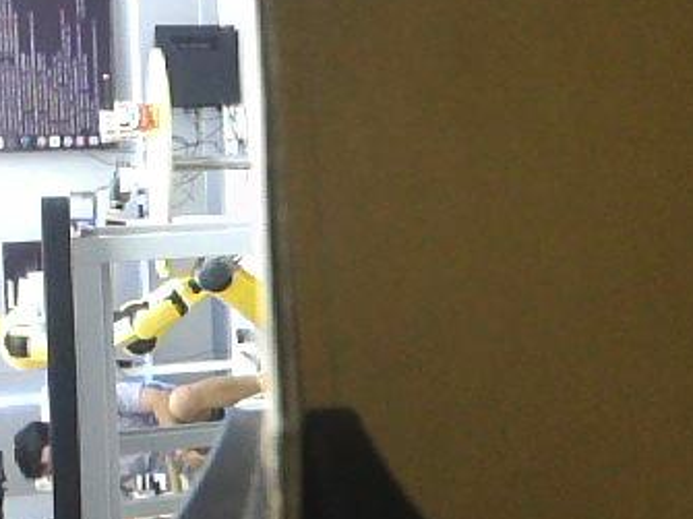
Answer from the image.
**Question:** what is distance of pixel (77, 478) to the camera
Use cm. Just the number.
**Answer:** 142

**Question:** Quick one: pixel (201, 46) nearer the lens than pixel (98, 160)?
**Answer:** Yes.

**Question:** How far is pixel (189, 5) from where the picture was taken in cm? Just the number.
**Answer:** 332

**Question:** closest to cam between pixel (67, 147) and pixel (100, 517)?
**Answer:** pixel (100, 517)

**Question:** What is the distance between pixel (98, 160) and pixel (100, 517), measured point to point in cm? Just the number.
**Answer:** 208

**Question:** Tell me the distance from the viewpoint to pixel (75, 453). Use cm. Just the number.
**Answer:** 141

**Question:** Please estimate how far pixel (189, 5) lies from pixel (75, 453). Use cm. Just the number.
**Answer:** 221

